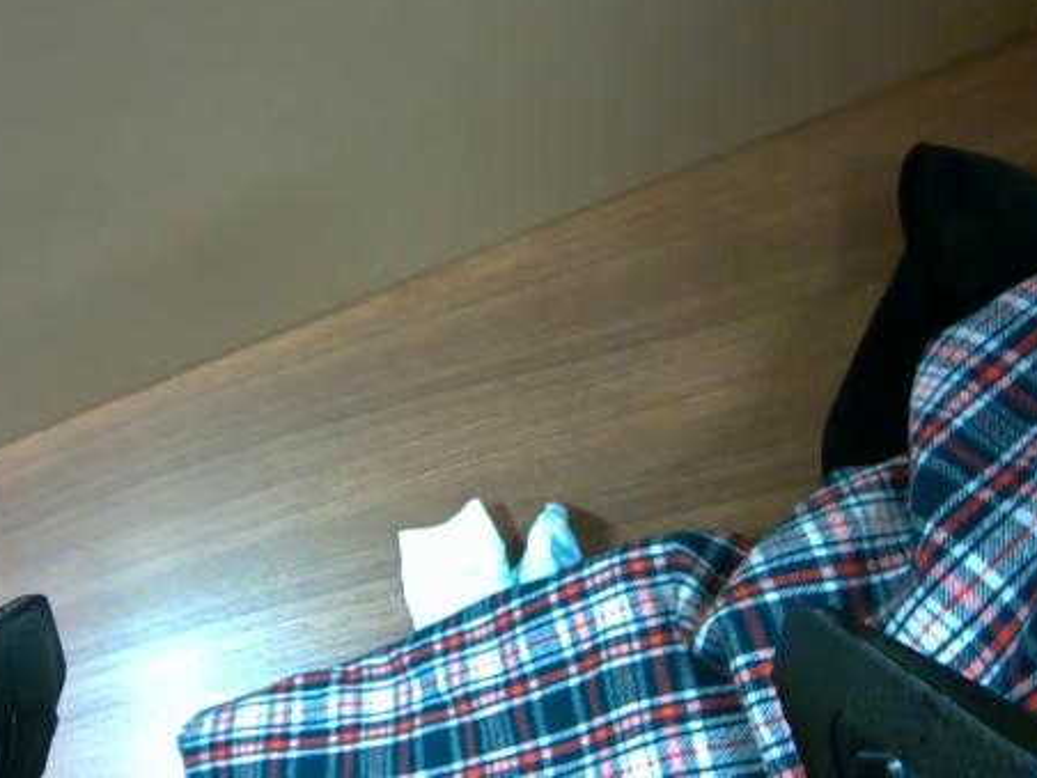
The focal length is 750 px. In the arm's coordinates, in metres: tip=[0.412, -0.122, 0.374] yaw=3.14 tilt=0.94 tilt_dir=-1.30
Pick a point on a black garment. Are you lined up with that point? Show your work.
Black garment: pixel (996, 228)
Going straight down, the gripper lands at: (657, 707)
Error right in the picture ≈ 0.206 m
Error up in the picture ≈ 0.234 m
Picture right, in the arm's axes = (cos(yaw), sin(yaw)) = (cos(3.14), sin(3.14)) = (-1.000, 0.002)
Picture up, in the arm's axes = (-sin(yaw), cos(yaw)) = (-0.002, -1.000)
Move = error right × picture right + error up × picture up = 0.206 × (-1.000, 0.002) + 0.234 × (-0.002, -1.000) = (-0.206, -0.234) m
Target = tip + move = (0.412, -0.122) + (-0.206, -0.234) = (0.206, -0.356) m
Distance to move = √((-0.206)² + (-0.234)²) = 0.312 m
Lined up (within 0.02 m)? 0.312 ≥ 0.02, so no
